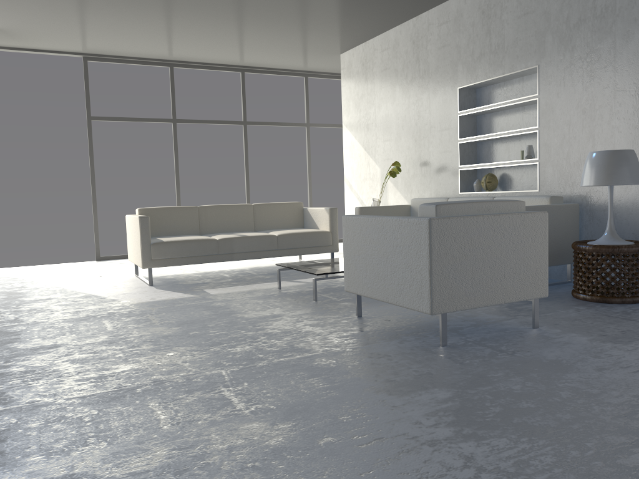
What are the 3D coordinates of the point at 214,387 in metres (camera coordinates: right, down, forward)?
(-0.40, 0.56, 2.09)

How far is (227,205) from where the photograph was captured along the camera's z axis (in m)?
5.53

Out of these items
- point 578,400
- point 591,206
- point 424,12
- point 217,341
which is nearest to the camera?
point 578,400

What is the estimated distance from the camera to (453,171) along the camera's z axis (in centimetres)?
529

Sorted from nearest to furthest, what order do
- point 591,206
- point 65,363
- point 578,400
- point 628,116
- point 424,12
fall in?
point 578,400 → point 65,363 → point 628,116 → point 591,206 → point 424,12

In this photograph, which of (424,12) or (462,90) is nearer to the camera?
(462,90)

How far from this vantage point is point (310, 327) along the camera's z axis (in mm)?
3005

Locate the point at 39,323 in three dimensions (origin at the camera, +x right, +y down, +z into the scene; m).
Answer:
(-1.69, 0.51, 3.33)

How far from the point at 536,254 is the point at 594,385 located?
0.90 metres

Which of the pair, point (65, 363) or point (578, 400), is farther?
point (65, 363)

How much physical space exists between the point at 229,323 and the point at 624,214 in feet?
8.98

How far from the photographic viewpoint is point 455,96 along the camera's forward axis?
5.20m

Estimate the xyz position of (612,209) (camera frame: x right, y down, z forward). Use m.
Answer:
(1.84, -0.19, 3.48)

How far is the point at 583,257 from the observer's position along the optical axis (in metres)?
3.45

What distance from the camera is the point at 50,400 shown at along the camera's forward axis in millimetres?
2013

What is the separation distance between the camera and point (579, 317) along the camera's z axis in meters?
3.01

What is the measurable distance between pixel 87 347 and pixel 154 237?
240cm

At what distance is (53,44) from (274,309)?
4607 mm

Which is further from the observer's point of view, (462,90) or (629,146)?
(462,90)

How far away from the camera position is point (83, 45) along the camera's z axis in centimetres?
628

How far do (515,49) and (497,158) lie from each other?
977mm

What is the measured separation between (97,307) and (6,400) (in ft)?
5.95

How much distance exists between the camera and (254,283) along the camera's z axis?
4.62 metres
